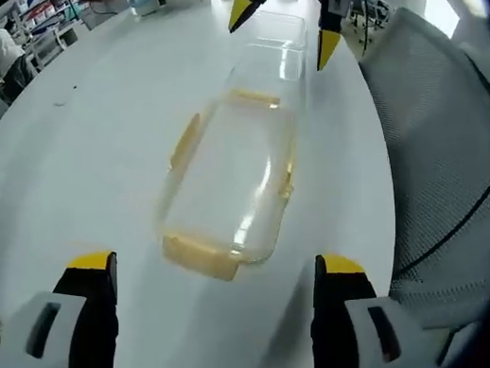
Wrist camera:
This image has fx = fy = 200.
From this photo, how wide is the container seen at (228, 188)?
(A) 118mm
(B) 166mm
A
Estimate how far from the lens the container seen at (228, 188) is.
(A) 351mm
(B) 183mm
B
